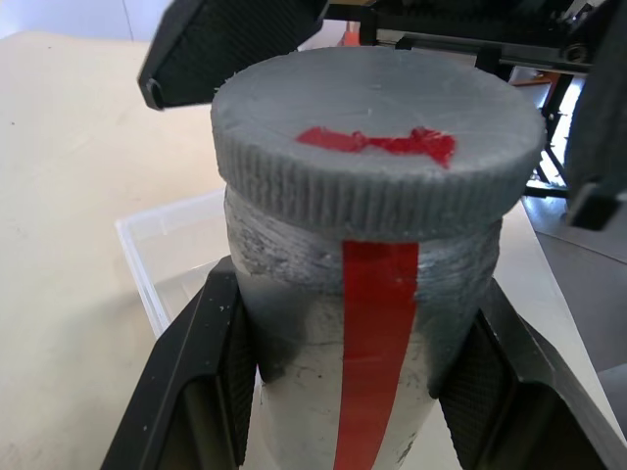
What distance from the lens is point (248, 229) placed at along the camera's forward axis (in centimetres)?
5.8

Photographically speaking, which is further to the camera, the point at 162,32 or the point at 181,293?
the point at 181,293

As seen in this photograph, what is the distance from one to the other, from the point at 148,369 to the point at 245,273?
0.070ft

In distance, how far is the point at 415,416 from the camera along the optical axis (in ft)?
0.25

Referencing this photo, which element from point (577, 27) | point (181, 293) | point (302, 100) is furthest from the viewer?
point (181, 293)

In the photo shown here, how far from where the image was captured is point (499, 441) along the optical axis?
0.205 feet

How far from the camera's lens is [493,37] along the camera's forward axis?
0.10 meters

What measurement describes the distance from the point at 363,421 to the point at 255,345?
25 millimetres

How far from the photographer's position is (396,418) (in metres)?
0.07

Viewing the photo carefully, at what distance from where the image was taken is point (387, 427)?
7.3cm

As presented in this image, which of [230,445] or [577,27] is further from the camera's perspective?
[577,27]

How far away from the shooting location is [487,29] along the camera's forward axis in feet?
0.32

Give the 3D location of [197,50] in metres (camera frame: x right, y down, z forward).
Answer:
(-0.021, -0.034, 0.070)

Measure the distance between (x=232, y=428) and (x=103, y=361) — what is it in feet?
0.53

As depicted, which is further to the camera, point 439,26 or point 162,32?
point 439,26

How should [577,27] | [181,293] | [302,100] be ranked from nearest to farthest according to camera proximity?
1. [302,100]
2. [577,27]
3. [181,293]

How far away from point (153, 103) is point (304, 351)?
53 mm

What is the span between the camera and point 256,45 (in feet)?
0.25

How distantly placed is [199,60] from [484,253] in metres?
0.06

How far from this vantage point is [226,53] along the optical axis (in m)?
0.07

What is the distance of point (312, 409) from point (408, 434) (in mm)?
24

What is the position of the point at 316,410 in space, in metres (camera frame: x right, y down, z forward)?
(0.001, 0.032, 0.071)

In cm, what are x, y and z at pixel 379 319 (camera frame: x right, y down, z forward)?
(1.0, 1.2, 5.6)
